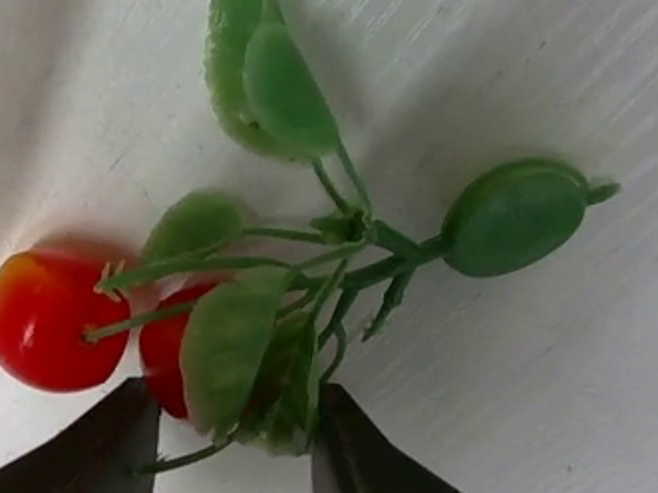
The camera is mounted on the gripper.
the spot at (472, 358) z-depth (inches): 5.6
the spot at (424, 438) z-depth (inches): 6.0
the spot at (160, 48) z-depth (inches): 4.6
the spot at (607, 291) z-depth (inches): 5.3
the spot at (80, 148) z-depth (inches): 4.9
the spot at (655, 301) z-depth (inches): 5.3
